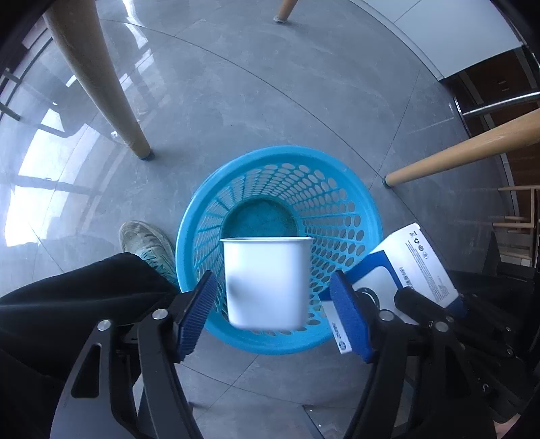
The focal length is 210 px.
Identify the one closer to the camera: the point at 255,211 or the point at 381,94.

the point at 255,211

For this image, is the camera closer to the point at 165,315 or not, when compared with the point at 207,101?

yes

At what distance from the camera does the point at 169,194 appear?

43.7 cm

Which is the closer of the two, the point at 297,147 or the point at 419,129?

the point at 297,147

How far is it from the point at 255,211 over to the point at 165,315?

41.4 cm

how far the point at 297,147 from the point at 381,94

60.4 cm

